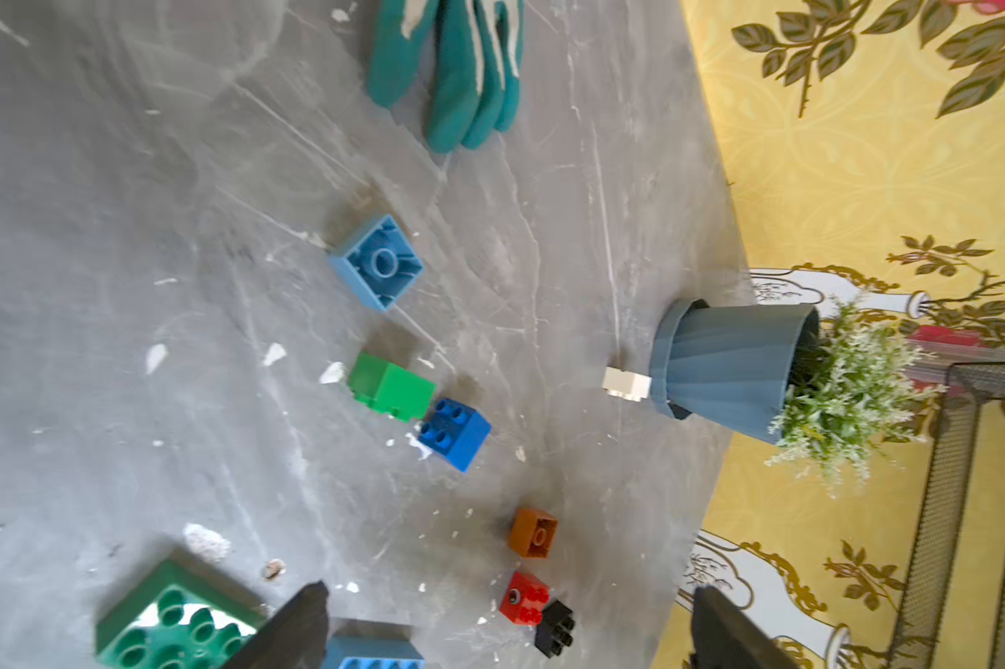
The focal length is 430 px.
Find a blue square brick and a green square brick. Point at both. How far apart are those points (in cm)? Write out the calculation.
Blue square brick: at (455, 432), depth ≈ 25.0 cm
Green square brick: at (387, 387), depth ≈ 20.9 cm
Difference across the image ≈ 3.9 cm
Depth difference = 25.0 − 20.9 = 4.1 cm
Straight-line distance = √(difference across the image² + depth difference²) = √(3.9² + 4.1²) = 5.7 cm
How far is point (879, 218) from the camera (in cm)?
52.1
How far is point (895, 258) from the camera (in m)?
0.558
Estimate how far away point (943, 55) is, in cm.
36.8
